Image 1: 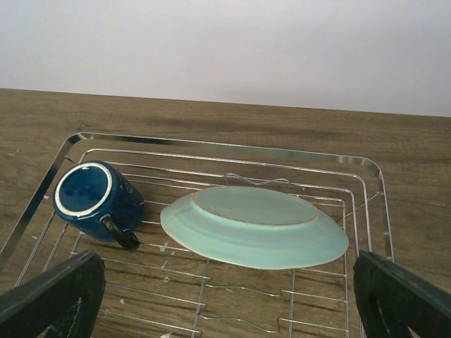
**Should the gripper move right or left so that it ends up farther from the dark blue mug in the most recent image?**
right

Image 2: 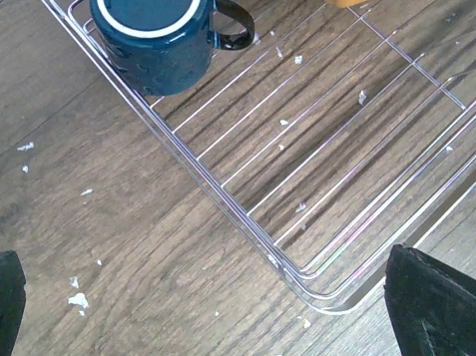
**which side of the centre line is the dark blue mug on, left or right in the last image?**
left

